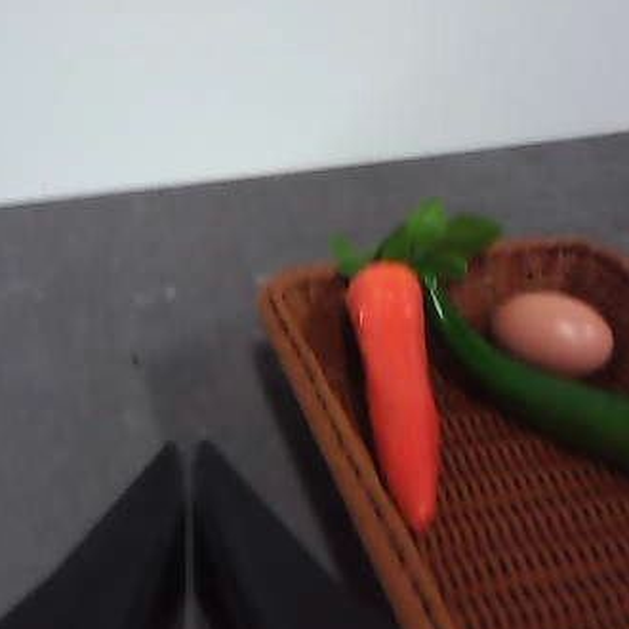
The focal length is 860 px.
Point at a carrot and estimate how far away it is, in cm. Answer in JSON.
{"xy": [399, 382], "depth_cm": 38.9}
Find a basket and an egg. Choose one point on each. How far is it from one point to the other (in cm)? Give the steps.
Basket: at (557, 565), depth ≈ 34.0 cm
Egg: at (551, 332), depth ≈ 42.9 cm
Offset across the image ≈ 9.0 cm
Depth offset = 42.9 - 34.0 = 8.9 cm
Distance = √(offset across the image² + depth offset²) = √(9.0² + 8.9²) = 12.7 cm
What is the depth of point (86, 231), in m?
0.693
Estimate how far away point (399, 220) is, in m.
0.670
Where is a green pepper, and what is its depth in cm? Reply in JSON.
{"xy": [576, 410], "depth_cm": 38.4}
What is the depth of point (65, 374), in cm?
50.6
